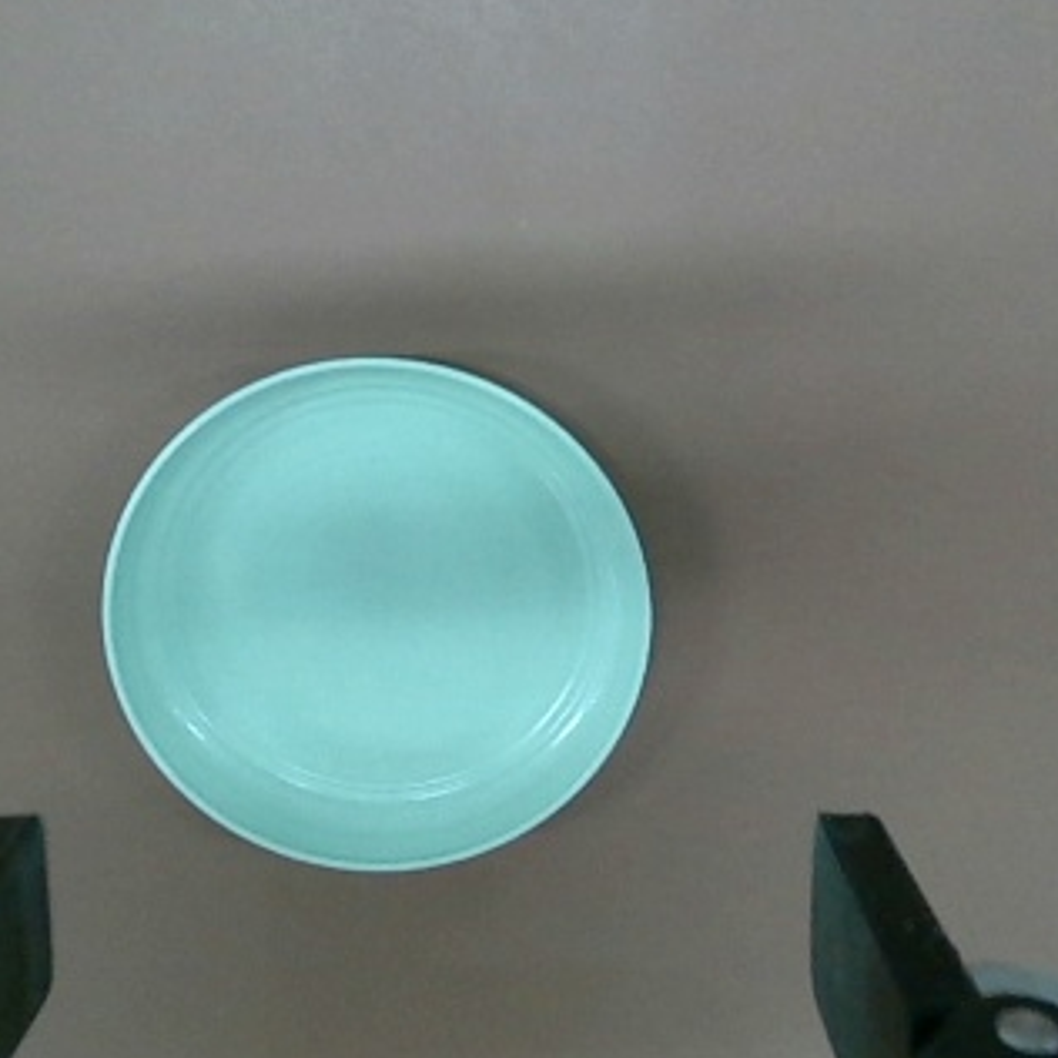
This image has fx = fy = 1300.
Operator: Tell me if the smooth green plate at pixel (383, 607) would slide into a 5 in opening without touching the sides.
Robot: Nope.
